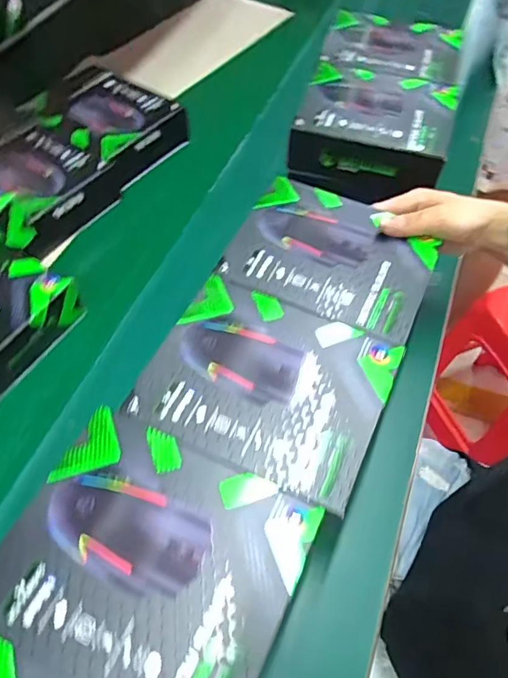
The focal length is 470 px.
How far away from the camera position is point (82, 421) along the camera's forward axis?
1.576ft

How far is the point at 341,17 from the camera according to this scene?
0.734m

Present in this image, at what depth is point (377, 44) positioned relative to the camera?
2.285ft

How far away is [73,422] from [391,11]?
1.185 meters

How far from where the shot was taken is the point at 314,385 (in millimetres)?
371

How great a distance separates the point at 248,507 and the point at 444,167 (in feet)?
1.521

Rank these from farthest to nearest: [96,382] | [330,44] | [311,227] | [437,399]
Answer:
[437,399], [330,44], [96,382], [311,227]

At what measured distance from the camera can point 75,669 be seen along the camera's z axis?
24.8cm

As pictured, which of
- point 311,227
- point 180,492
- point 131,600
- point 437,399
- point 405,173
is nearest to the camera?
point 131,600

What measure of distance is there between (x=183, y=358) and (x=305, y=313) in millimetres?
114

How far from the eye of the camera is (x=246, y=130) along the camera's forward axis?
806 millimetres

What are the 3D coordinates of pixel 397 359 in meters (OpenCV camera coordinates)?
(0.118, 0.020, 0.389)

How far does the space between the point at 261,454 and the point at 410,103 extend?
0.507m

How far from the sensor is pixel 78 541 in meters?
0.292

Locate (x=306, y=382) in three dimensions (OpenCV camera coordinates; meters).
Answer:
(0.041, 0.037, 0.373)

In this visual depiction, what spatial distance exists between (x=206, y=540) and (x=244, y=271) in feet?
0.790

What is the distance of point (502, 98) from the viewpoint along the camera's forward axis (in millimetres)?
840

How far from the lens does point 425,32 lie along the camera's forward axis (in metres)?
0.725

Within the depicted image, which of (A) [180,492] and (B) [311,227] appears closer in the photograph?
(A) [180,492]

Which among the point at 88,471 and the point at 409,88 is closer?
the point at 88,471

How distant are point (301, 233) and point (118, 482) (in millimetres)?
284

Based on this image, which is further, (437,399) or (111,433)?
(437,399)

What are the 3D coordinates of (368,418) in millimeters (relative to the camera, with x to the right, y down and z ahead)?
(88, 63, 356)
